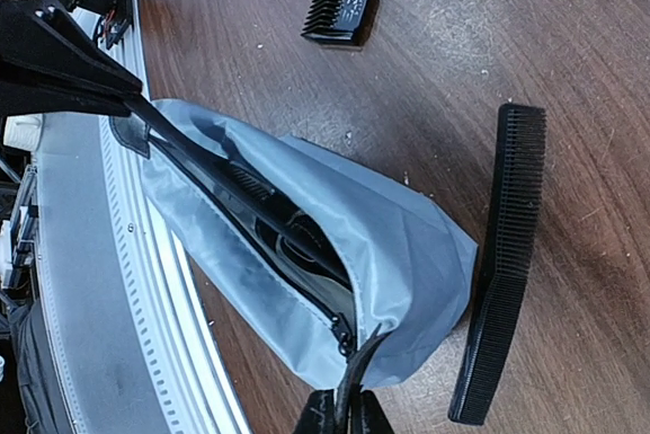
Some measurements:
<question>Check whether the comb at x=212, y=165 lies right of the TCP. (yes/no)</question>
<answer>No</answer>
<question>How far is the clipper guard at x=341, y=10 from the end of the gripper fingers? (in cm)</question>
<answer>The gap is 23.0cm.</answer>
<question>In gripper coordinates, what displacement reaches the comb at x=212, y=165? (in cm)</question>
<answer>Go 5.5cm left, 3.7cm up and 9.0cm forward.</answer>
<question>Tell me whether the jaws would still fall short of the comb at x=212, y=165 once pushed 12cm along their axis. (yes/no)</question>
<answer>No</answer>
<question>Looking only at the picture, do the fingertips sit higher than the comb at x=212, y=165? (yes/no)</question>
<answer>No.</answer>
